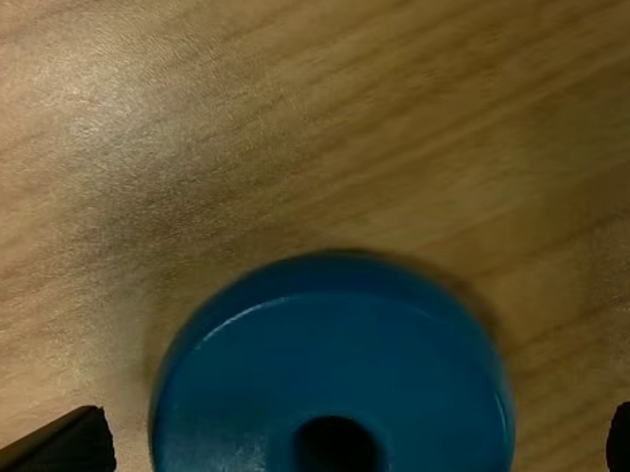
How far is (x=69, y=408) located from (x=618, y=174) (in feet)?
0.387

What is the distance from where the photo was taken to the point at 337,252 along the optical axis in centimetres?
10.1

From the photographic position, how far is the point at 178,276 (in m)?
0.103

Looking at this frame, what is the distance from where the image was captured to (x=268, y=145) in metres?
0.097

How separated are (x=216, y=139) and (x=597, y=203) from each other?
2.83 inches

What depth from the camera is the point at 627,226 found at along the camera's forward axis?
9.6 cm

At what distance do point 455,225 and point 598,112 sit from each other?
3.3cm

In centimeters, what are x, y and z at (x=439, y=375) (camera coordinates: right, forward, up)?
(2.0, 8.4, -2.3)

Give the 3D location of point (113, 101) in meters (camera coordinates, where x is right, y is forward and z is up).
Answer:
(-0.036, 0.097, 0.024)

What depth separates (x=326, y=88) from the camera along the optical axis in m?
0.094

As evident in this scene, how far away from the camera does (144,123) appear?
0.098 meters

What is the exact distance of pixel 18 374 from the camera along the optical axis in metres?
0.109

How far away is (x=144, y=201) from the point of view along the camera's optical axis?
0.330 ft

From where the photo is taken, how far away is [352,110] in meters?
0.095

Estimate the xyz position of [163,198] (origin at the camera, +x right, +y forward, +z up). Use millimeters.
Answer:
(-28, 100, 7)

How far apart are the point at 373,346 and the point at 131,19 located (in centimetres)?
6.9

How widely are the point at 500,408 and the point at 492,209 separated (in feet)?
0.118
